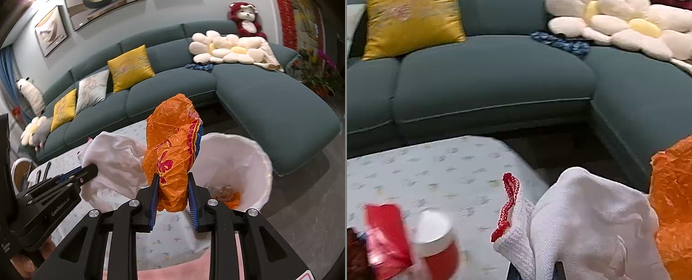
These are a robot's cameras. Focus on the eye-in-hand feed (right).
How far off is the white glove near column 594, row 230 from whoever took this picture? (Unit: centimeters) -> 12.7 cm
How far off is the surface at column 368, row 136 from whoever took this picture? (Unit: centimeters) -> 80.7 cm
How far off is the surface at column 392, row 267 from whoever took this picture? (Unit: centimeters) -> 26.1 cm
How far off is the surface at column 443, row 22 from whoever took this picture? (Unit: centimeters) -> 106.1 cm
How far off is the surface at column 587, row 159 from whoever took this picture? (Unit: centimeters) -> 118.6 cm
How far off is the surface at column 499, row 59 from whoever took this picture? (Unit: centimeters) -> 97.1 cm
